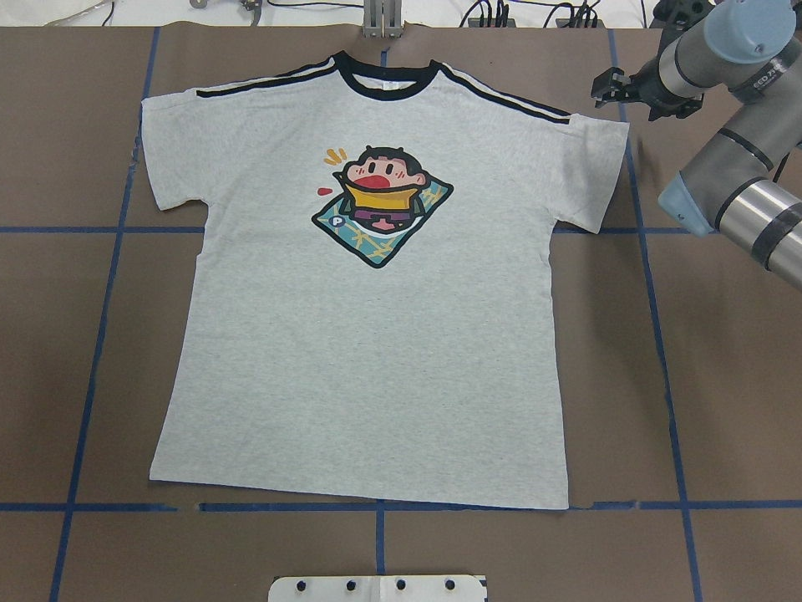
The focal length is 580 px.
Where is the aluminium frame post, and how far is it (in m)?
(382, 17), 0.990 m
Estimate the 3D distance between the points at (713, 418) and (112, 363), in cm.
83.8
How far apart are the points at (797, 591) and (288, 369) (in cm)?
71.0
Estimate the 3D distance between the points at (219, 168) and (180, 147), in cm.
7.5
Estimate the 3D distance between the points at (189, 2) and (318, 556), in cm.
109.1
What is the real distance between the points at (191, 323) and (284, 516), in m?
0.298
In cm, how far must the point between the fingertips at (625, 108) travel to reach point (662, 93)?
16.0
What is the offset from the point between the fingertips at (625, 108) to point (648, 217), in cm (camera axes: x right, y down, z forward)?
3.1, 17.5, -1.3
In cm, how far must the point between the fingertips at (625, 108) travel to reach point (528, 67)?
19.2
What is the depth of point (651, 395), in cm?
81.6
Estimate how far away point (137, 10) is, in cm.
119.0
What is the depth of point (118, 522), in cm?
74.4
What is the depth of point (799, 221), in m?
0.604
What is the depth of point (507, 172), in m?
0.933
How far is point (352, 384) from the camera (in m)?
0.812
